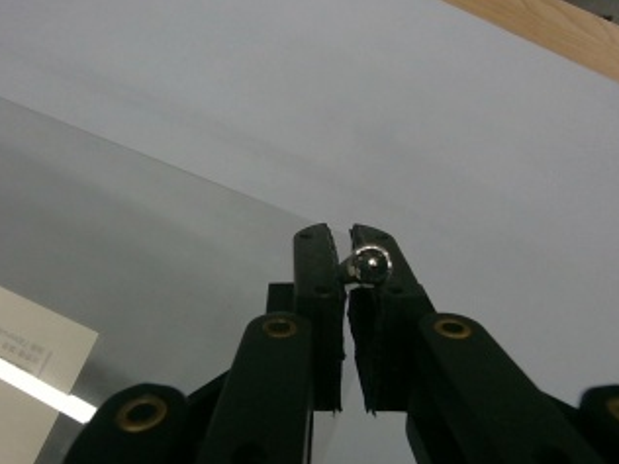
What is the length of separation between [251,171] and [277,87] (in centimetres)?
5.7

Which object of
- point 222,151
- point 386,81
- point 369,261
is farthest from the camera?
point 386,81

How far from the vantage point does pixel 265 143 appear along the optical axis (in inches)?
9.23

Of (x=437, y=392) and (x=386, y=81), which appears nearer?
(x=437, y=392)

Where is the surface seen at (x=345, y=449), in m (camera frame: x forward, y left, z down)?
(0.183, -0.016, 0.094)

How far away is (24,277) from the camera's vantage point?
19.9 centimetres

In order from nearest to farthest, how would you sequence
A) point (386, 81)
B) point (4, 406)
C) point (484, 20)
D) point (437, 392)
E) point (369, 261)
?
point (437, 392)
point (369, 261)
point (4, 406)
point (386, 81)
point (484, 20)

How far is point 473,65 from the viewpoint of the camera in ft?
0.87

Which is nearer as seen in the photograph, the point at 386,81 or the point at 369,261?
the point at 369,261

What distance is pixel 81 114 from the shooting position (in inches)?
9.13

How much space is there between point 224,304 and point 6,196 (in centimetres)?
12.5

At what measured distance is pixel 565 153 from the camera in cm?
24.9

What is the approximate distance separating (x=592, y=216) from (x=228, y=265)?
0.654ft

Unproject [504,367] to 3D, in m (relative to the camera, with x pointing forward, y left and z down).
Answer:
(0.064, -0.029, 0.020)

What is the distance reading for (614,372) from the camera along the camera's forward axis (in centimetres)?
20.5

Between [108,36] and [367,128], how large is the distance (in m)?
0.16

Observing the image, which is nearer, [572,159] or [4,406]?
[4,406]

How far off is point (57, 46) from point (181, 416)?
267 mm

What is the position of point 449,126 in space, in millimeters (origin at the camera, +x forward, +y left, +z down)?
(249, -81, -62)

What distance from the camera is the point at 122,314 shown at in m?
0.20

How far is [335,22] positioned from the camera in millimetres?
269

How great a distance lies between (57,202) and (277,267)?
11.7 centimetres

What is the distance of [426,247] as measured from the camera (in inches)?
8.70
